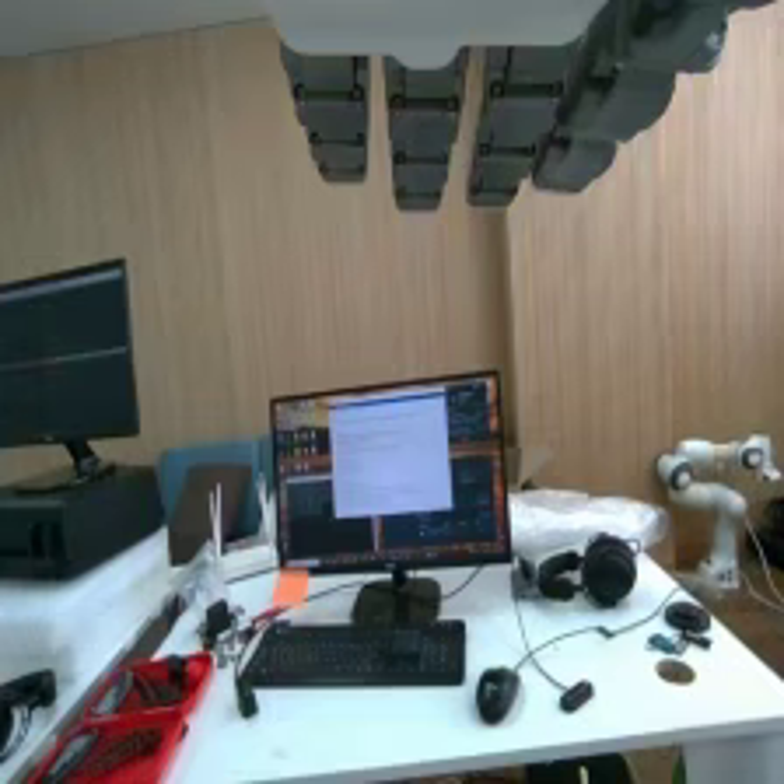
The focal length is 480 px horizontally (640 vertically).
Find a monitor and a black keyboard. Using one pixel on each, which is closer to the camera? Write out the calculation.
Monitor: at (397, 481), depth ≈ 109.5 cm
Black keyboard: at (435, 656), depth ≈ 91.9 cm
Compare the depths: 91.9 < 109.5
Closer to the camera: black keyboard
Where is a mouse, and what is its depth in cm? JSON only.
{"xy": [495, 691], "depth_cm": 78.7}
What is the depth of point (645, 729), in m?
0.725
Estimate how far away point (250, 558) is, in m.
1.469
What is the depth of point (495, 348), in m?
2.621
